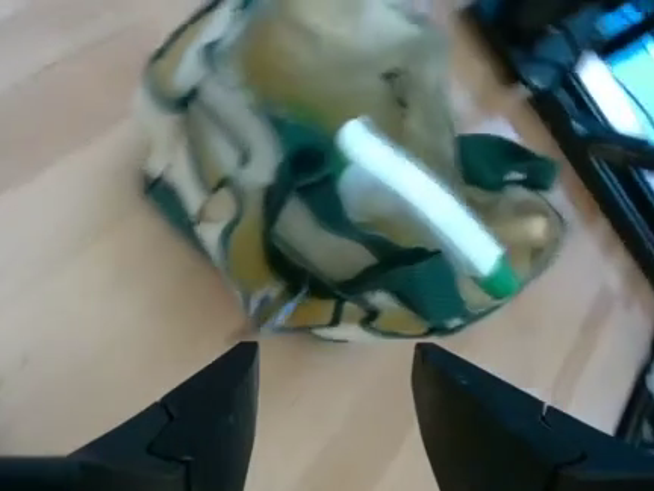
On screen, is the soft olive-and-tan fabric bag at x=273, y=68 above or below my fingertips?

The soft olive-and-tan fabric bag at x=273, y=68 appears above the fingertips in the photo.

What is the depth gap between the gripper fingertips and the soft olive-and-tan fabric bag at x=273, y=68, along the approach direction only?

93 millimetres along the approach axis.

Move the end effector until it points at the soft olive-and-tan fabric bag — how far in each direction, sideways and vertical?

Jog 16 millimetres to the left and 66 millimetres up.

